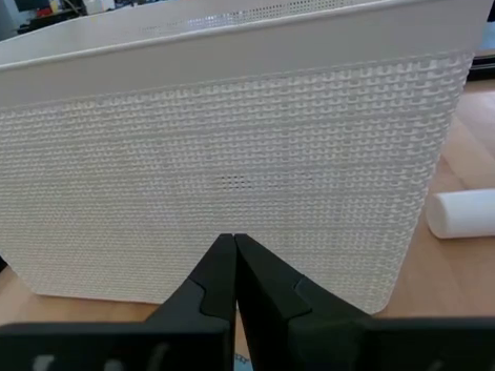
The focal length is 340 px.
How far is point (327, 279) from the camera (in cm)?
22.0
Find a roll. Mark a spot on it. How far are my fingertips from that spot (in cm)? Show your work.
Where the fingertips would meet: pixel (230, 245), depth ≈ 11.0 cm
Roll: pixel (479, 212), depth ≈ 27.7 cm
Ahead = object depth - fingertip depth = 27.7 - 11.0 = 16.7 cm
Right of the fingertips ≈ 22.0 cm
Down from the fingertips ≈ 0.3 cm
Distance = √(ahead² + right² + down²) = √(16.7² + 22.0² + 0.3²) = 27.6 cm
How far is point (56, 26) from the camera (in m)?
0.399
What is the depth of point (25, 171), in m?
0.217
